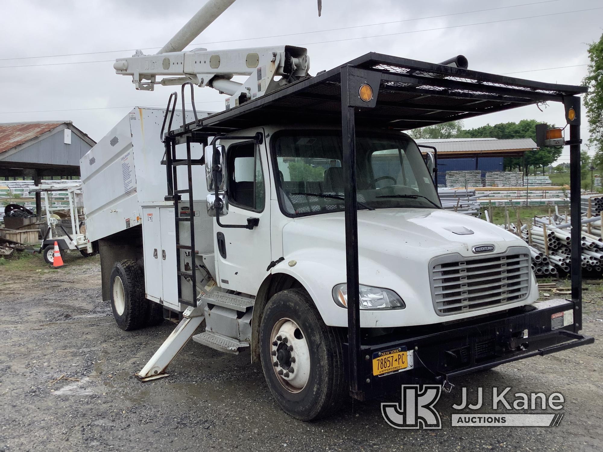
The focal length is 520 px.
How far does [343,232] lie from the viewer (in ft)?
13.4

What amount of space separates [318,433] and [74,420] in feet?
7.12

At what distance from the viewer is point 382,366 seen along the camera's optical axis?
3.51 m

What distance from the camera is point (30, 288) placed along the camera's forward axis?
1160cm

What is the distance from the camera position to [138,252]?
8.26 m

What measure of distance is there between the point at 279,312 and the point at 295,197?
1.07 metres

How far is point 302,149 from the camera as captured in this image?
486 cm

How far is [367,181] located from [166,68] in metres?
4.02

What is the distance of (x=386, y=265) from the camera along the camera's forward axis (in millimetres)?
3832

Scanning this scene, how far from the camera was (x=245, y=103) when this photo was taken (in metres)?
4.53

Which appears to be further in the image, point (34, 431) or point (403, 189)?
point (403, 189)

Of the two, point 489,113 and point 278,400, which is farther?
point 489,113

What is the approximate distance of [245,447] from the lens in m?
3.89

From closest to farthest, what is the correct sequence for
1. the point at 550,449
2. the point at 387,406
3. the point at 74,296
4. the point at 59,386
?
the point at 550,449
the point at 387,406
the point at 59,386
the point at 74,296

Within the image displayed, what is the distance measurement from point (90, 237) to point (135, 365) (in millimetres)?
3926

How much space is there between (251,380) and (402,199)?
240 centimetres

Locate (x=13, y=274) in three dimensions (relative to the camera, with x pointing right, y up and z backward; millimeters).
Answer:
(-7664, -1294, -13703)

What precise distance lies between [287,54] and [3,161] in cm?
1489

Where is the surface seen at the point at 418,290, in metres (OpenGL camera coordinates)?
(0.83, -0.46, -3.67)

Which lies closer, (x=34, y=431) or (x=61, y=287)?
(x=34, y=431)

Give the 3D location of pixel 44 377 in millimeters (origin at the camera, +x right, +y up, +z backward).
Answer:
(-2809, -1654, -5629)

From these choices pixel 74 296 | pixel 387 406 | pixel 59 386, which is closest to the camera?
pixel 387 406

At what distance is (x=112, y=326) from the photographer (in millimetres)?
7879
